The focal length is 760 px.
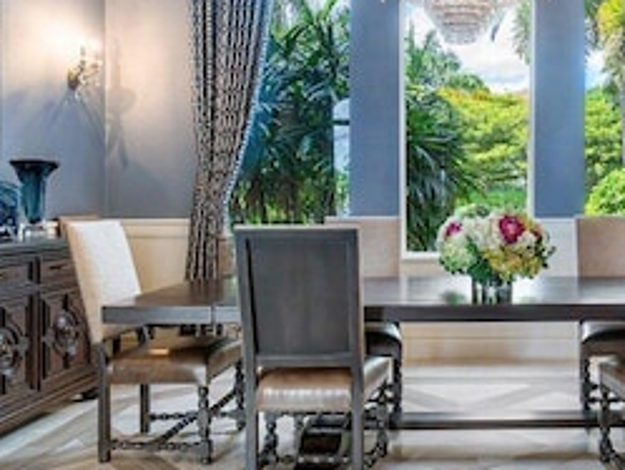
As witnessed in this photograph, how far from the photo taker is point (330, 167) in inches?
218

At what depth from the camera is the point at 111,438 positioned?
3606mm

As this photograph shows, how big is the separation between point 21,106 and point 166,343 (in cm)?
187

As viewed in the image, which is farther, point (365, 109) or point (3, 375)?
point (365, 109)

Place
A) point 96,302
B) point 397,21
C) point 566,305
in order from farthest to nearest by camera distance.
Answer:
point 397,21
point 96,302
point 566,305

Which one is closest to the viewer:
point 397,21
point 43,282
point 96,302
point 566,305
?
point 566,305

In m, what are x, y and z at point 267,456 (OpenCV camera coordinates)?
(-0.15, 0.89, 3.21)

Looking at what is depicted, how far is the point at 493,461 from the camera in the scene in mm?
3168

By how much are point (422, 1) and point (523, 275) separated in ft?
4.52

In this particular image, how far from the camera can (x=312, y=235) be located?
270cm

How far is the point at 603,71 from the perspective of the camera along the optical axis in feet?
16.6

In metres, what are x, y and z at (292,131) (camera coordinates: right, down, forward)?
(-0.10, -0.75, 5.63)

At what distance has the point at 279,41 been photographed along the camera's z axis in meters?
5.64

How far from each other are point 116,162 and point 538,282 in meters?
3.37

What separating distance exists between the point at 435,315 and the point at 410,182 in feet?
8.79

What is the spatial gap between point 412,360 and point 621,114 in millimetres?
2259

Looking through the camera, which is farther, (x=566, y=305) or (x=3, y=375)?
(x=3, y=375)

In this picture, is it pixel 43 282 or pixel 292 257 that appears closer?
pixel 292 257

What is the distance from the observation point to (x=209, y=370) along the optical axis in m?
3.37

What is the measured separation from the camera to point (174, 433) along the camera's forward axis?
355 centimetres

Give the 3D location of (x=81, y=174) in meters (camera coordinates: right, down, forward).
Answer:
(-1.41, -0.39, 5.33)

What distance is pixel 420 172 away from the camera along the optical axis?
5372 mm

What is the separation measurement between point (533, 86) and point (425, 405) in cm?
234
